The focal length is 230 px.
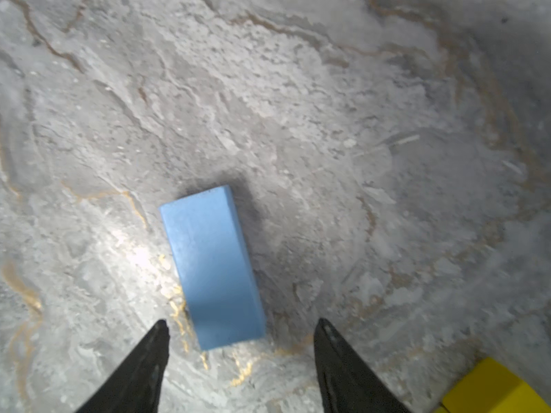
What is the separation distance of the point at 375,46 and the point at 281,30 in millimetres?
43

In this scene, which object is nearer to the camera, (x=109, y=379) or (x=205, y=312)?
(x=109, y=379)

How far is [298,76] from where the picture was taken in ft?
0.35

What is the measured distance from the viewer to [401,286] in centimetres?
12.1

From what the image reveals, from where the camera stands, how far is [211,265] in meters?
0.09

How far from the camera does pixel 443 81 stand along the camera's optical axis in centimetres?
11.7

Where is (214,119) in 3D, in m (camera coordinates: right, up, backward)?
(-0.029, 0.037, -0.102)

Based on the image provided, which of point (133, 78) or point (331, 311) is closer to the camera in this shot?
point (133, 78)

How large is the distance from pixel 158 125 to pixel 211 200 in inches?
1.69

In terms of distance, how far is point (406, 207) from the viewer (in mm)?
118

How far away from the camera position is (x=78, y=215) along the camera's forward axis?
0.10m

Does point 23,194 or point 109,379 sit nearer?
point 109,379

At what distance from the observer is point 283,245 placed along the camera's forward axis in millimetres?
111

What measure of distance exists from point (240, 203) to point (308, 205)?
0.03 meters

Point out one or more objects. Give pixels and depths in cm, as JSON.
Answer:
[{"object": "light blue block", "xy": [213, 264], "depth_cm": 9.2}, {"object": "marble tabletop", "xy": [387, 107], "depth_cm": 11.4}]

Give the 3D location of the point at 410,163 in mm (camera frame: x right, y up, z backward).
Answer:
(61, 19, -117)

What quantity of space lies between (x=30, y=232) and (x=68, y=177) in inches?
1.20

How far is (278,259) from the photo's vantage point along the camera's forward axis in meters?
0.11
